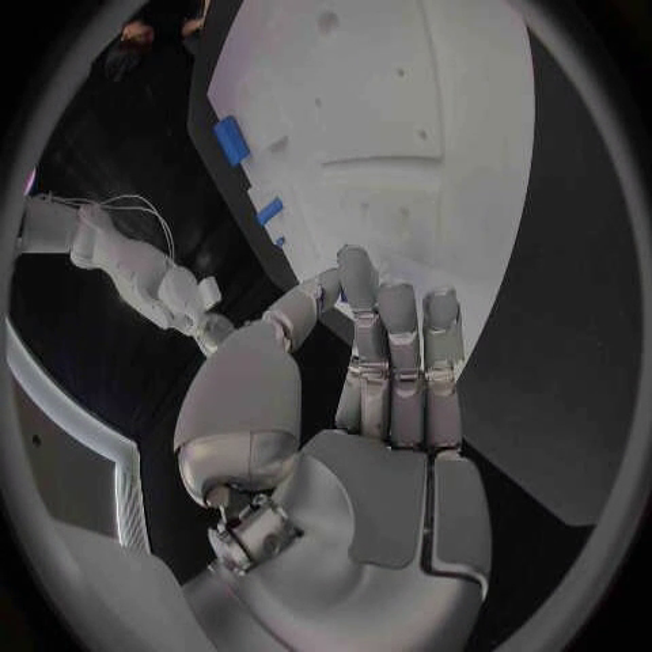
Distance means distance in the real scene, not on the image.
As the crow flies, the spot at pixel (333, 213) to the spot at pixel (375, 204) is 0.061 meters.
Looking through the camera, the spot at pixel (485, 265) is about 0.098 meters away.
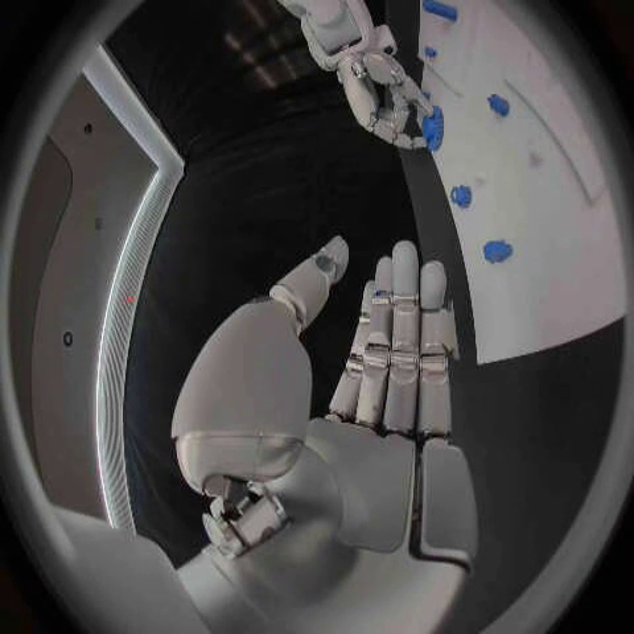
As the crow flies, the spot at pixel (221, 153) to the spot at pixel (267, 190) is 0.814 meters.
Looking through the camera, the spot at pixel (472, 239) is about 0.166 meters away.
